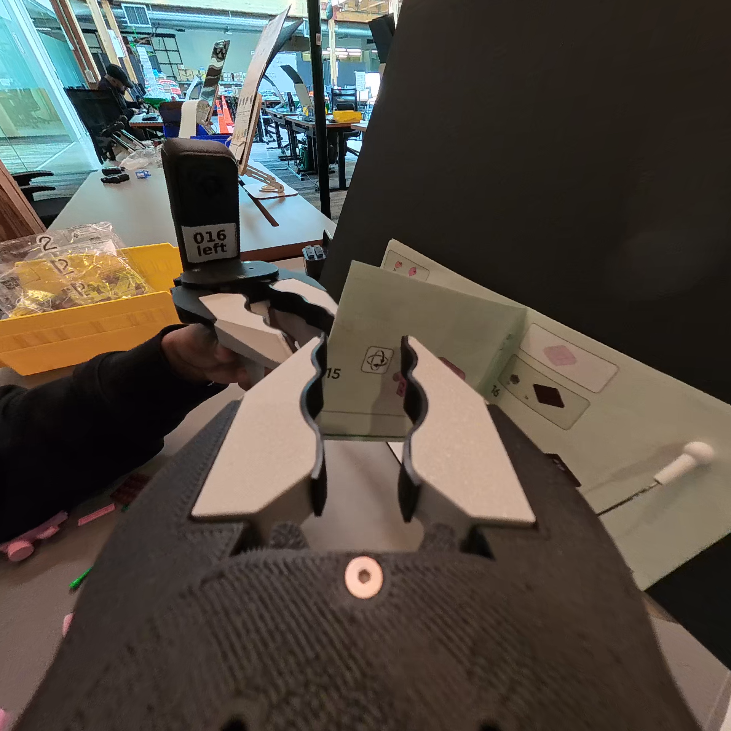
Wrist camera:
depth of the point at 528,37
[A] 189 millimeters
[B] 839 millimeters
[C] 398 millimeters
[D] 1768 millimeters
A

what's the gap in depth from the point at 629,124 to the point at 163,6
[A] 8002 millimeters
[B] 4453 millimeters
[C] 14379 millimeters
B

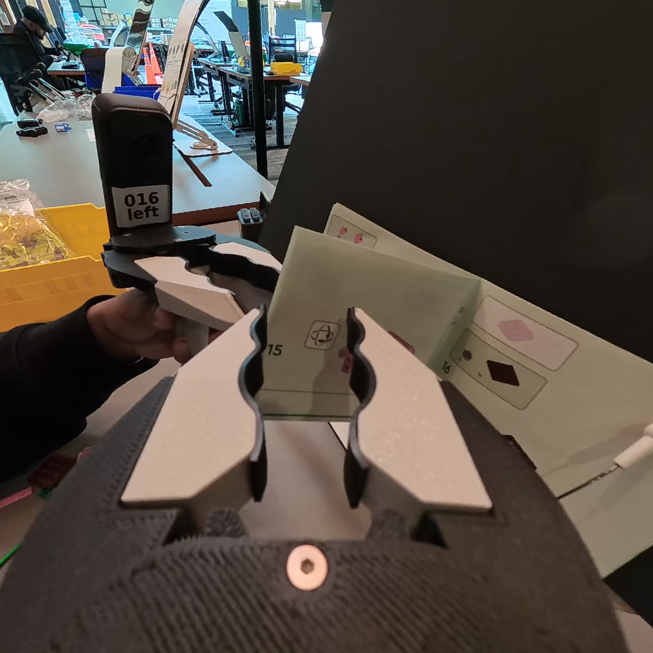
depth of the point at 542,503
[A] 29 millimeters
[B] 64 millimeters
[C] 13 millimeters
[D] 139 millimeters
B

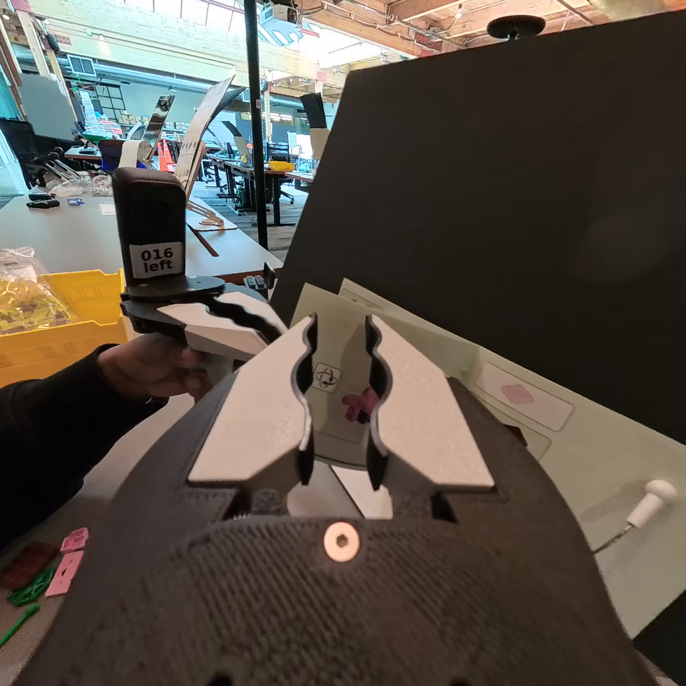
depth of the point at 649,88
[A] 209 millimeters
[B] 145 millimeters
B

